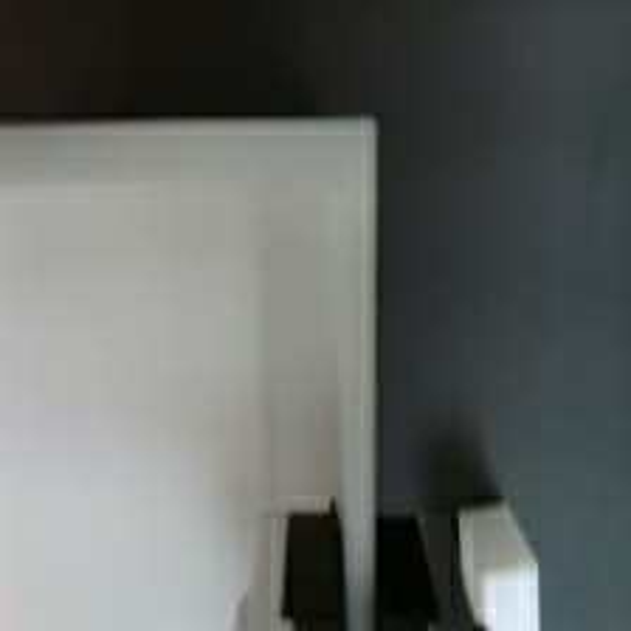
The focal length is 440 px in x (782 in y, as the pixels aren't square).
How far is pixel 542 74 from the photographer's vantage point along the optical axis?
17.4 centimetres

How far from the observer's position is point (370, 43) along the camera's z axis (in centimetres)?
17.3

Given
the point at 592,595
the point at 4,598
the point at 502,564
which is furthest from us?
the point at 592,595

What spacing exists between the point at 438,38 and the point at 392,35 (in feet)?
0.057

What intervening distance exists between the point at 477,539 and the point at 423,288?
61 millimetres

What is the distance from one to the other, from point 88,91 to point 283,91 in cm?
7.6

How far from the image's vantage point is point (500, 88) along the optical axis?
0.175 metres

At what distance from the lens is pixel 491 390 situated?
0.620 feet

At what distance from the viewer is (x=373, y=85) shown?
0.572 feet

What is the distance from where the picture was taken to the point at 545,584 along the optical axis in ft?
0.653

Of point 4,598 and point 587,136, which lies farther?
point 587,136

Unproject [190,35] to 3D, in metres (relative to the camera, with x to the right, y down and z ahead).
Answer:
(-0.050, -0.060, 0.172)

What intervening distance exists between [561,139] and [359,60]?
82 millimetres

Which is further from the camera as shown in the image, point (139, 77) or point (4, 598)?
point (139, 77)

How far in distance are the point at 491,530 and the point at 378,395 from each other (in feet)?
0.181

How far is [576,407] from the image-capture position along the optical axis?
19.0 cm

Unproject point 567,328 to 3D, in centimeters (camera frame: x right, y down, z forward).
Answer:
(10.3, 0.4, 18.6)

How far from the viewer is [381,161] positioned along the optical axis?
0.178 m

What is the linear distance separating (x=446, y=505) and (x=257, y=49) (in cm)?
13.3

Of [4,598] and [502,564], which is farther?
[502,564]

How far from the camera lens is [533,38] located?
17.2cm

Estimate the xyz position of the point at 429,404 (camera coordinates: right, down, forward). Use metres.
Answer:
(0.047, 0.022, 0.190)

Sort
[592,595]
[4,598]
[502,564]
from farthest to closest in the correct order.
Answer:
[592,595] → [502,564] → [4,598]
